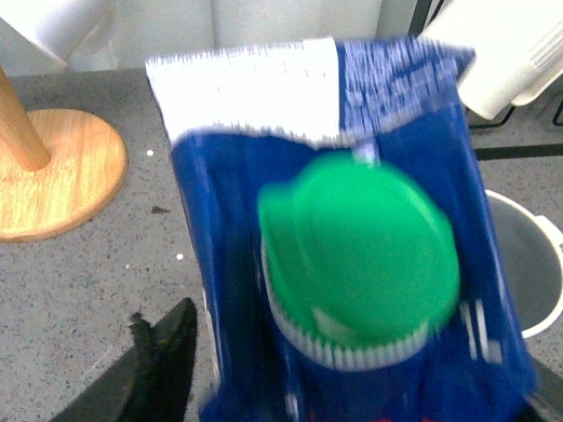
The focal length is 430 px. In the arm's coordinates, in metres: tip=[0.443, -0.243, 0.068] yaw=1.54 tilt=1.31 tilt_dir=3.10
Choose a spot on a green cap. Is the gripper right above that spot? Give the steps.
Green cap: at (361, 254)
Going straight down, the gripper lands at: (318, 314)
Gap right in the picture ≈ 0.000 m
Gap up in the picture ≈ -0.015 m (measured in the arm's xy plane; from this camera angle, the point appears above the landing spot)
Picture right, in the arm's axes = (cos(yaw), sin(yaw)) = (cos(1.54), sin(1.54)) = (0.031, 1.000)
Picture up, in the arm's axes = (-sin(yaw), cos(yaw)) = (-1.000, 0.031)
Move = gap right × picture right + gap up × picture up = 0.000 × (0.031, 1.000) + (-0.015) × (-1.000, 0.031) = (0.015, 0.000) m
New position = tip + move = (0.443, -0.243) + (0.015, 0.000) = (0.458, -0.243) m
Distance to move = √(0.015² + 0.000²) = 0.015 m
Lined up (within 0.02 m)? 0.015 < 0.02, so yes
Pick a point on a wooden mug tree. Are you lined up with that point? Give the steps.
Wooden mug tree: at (32, 169)
Going straight down, the gripper lands at: (318, 314)
Gap right in the picture ≈ -0.186 m
Gap up in the picture ≈ 0.201 m
Picture right, in the arm's axes = (cos(yaw), sin(yaw)) = (cos(1.54), sin(1.54)) = (0.031, 1.000)
Picture up, in the arm's axes = (-sin(yaw), cos(yaw)) = (-1.000, 0.031)
Move = gap right × picture right + gap up × picture up = -0.186 × (0.031, 1.000) + 0.201 × (-1.000, 0.031) = (-0.207, -0.180) m
New position = tip + move = (0.443, -0.243) + (-0.207, -0.180) = (0.236, -0.423) m
Distance to move = √((-0.207)² + (-0.180)²) = 0.274 m
Lined up (within 0.02 m)? 0.274 ≥ 0.02, so no
